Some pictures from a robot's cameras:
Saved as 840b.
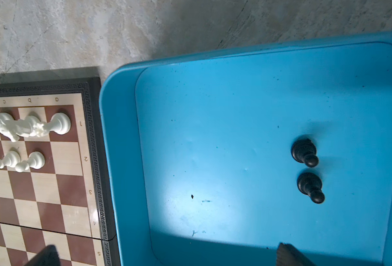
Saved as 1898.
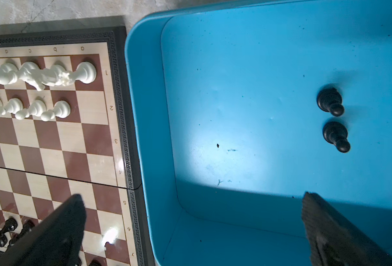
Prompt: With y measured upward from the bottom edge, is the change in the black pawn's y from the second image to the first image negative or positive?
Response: negative

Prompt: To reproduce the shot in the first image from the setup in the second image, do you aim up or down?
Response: up

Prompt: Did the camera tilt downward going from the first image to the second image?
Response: yes

